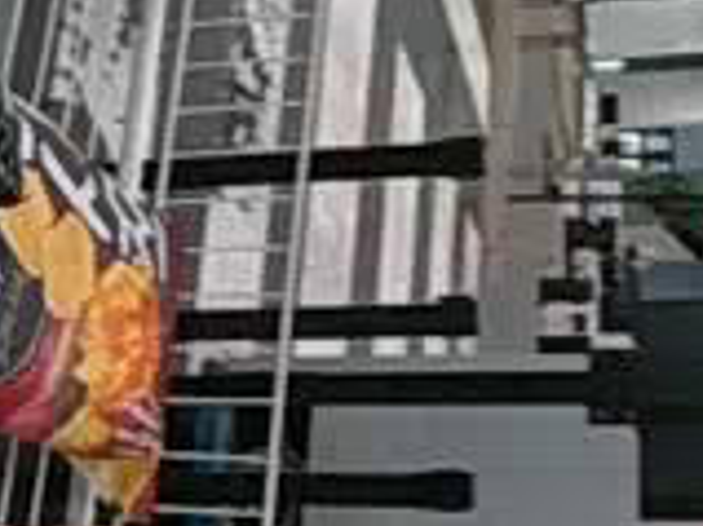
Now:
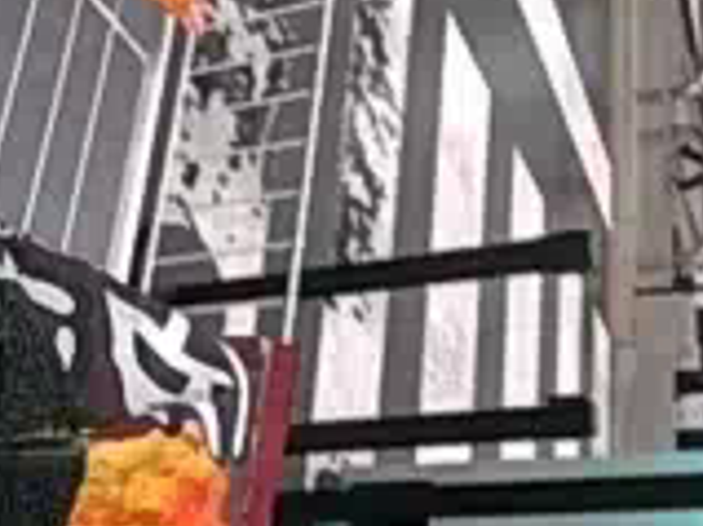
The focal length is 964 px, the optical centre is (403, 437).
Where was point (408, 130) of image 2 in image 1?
[297, 18]
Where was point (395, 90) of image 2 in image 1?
out of view
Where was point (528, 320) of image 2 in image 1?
[404, 221]
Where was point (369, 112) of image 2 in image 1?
out of view
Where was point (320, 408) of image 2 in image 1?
[204, 299]
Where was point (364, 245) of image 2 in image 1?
[251, 135]
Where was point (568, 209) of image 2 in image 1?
[447, 111]
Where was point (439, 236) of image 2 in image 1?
[323, 130]
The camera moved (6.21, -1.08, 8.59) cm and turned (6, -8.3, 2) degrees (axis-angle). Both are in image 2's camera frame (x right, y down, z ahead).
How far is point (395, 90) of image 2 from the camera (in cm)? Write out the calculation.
Same point in image 1: out of view, so can't triangulate
Depth by eye ≈ 326.5 cm
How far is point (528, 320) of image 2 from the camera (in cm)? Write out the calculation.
Same point in image 1: (404, 221)
Lens distortion: small
Corrected for the turn = (404, 221) rotated by (-6, 8.3, -2) degrees = (538, 321)
Parallax in x = 538 - 528 = 10 px
Pixels from centre = 538 - 403 = 135 px
Depth = (focal length * move right - pixels from centre * move ahead) / parallax = (964 * 6.21 - 135 * 8.59) / 10 = (5986.44 - 1159.65) / 10 = 4826.79 / 10 = 482.7 cm
